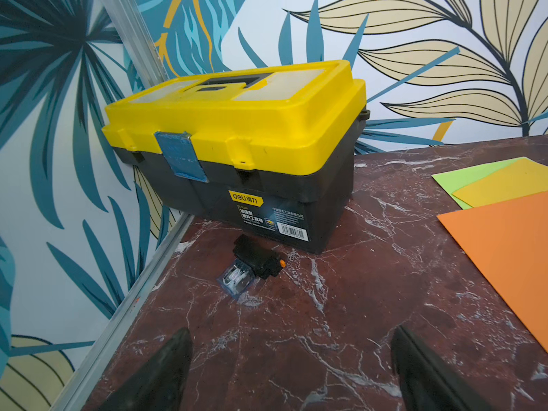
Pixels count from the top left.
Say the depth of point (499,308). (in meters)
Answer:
about 0.202 meters
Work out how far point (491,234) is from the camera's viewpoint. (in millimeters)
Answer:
about 254 millimeters
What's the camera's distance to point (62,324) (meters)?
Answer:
about 0.309 meters
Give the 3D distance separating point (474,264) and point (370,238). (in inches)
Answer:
about 4.4 inches
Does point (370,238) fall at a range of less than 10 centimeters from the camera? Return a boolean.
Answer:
false
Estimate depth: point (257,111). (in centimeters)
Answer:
about 20.0 centimeters
